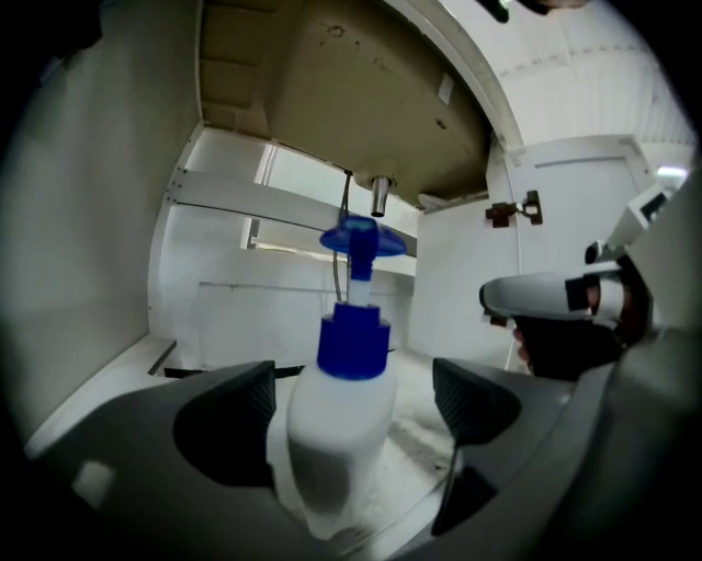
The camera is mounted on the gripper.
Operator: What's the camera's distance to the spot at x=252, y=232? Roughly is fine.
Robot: Along the camera's viewing axis, the spot at x=252, y=232 is 52 centimeters out.
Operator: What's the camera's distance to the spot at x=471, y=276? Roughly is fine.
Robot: Along the camera's viewing axis, the spot at x=471, y=276 is 28 centimeters out.
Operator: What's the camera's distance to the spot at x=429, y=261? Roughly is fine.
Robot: Along the camera's viewing axis, the spot at x=429, y=261 is 36 centimeters out.
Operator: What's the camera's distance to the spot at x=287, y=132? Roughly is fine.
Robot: Along the camera's viewing axis, the spot at x=287, y=132 is 24 centimeters out.
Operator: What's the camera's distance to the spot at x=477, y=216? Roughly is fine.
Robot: Along the camera's viewing axis, the spot at x=477, y=216 is 27 centimeters out.
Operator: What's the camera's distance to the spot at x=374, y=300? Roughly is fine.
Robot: Along the camera's viewing axis, the spot at x=374, y=300 is 61 centimeters out.
